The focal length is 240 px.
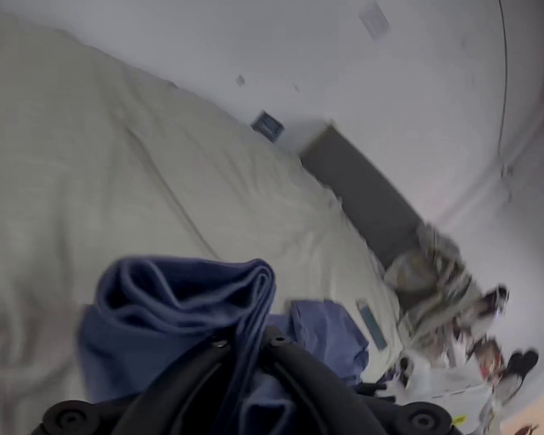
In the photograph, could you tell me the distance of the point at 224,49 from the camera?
34.41 inches

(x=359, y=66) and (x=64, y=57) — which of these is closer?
(x=64, y=57)

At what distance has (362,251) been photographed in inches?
35.44

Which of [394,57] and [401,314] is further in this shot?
[394,57]

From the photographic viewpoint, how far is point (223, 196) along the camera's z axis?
0.50m

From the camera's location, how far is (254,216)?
0.54 meters

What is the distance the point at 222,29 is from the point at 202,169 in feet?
2.48

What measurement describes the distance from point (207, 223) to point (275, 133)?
3.504 ft

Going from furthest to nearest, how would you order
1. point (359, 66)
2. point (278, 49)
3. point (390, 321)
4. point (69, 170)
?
point (359, 66)
point (278, 49)
point (390, 321)
point (69, 170)

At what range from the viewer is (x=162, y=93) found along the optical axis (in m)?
0.68

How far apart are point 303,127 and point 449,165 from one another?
2.37 metres

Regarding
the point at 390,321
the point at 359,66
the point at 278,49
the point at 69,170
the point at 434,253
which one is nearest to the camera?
the point at 69,170

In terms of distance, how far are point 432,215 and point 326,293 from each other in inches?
155.13

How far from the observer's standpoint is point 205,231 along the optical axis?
0.39m

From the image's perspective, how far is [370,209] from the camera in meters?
1.02

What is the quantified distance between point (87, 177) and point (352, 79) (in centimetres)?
143.4

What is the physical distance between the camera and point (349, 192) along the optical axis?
1115mm

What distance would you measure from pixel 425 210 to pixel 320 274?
3413 mm

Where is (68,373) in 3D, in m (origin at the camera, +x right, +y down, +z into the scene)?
(-0.165, 0.132, 0.119)

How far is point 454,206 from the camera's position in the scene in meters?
3.75

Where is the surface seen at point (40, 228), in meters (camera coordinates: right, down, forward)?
(-0.243, 0.011, 0.170)

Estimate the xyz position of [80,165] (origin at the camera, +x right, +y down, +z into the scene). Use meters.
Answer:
(-0.270, -0.077, 0.261)

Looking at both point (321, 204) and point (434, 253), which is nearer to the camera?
point (434, 253)
